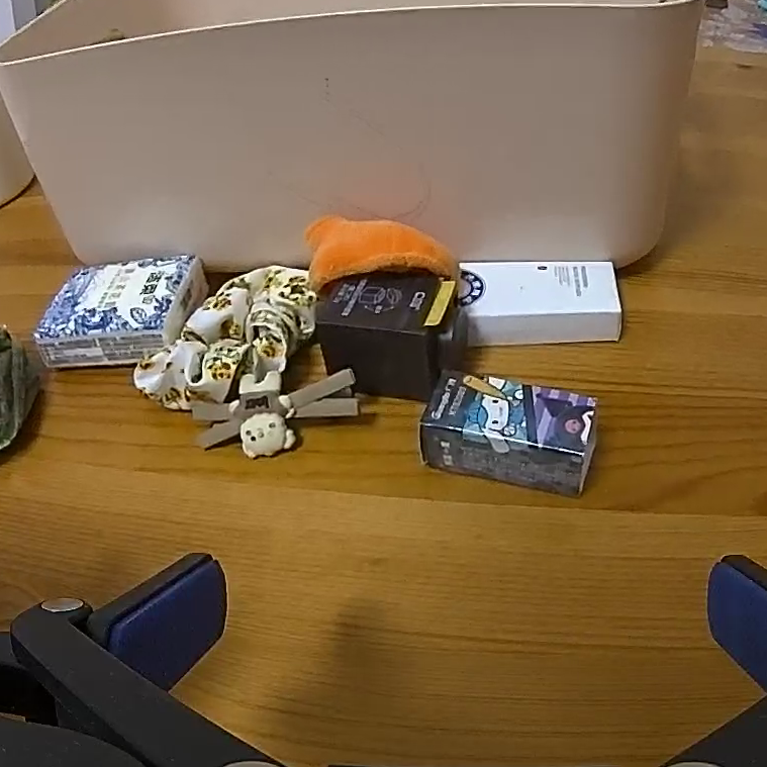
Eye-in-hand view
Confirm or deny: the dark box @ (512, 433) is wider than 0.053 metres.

nope

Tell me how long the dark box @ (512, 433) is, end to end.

4.8 centimetres end to end.

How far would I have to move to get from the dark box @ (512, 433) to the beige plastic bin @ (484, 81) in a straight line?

Close to 10.8 centimetres.

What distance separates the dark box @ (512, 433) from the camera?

I'd estimate 20.7 centimetres.

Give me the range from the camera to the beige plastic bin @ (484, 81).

Depth: 22.1 centimetres.

